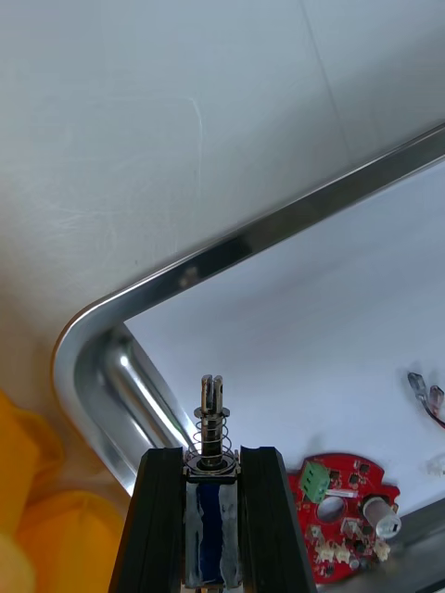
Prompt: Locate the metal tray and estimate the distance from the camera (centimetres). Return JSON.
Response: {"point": [103, 343], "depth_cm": 16.1}

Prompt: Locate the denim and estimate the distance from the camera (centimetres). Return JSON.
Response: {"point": null, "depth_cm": null}

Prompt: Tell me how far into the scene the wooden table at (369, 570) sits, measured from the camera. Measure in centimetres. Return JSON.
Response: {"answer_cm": null}

